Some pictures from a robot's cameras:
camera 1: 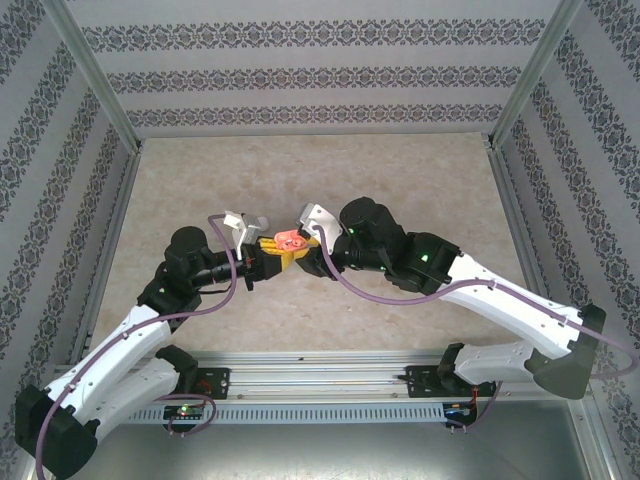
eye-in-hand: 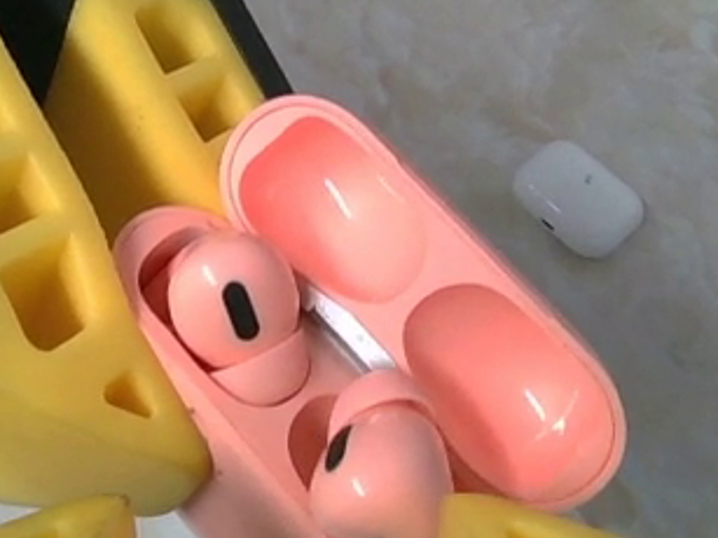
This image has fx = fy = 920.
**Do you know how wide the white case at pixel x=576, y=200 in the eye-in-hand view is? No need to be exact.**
4 cm

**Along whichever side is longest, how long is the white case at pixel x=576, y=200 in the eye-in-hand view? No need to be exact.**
6 cm

